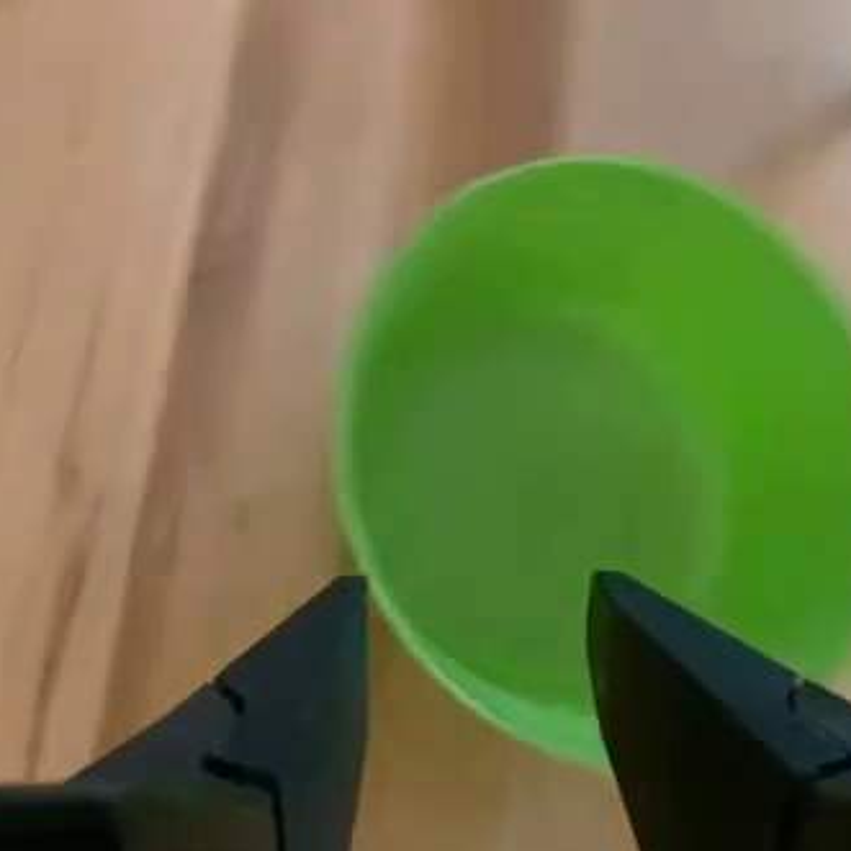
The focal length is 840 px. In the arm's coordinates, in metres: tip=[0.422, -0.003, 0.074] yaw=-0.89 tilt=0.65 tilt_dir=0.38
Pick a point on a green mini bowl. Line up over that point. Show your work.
Green mini bowl: at (615, 451)
Where the gripper would land: (375, 639)
Error right in the picture ≈ 0.059 m
Error up in the picture ≈ 0.046 m
Picture right, in the arm's axes = (cos(yaw), sin(yaw)) = (cos(-0.89), sin(-0.89)) = (0.629, -0.777)
Picture up, in the arm's axes = (-sin(yaw), cos(yaw)) = (0.777, 0.629)
Move = error right × picture right + error up × picture up = 0.059 × (0.629, -0.777) + 0.046 × (0.777, 0.629) = (0.073, -0.017) m
Target = tip + move = (0.422, -0.003) + (0.073, -0.017) = (0.495, -0.020) m
Distance to move = √(0.073² + (-0.017)²) = 0.075 m
Lined up to begin with (within 0.02 m)? 0.075 ≥ 0.02, so no
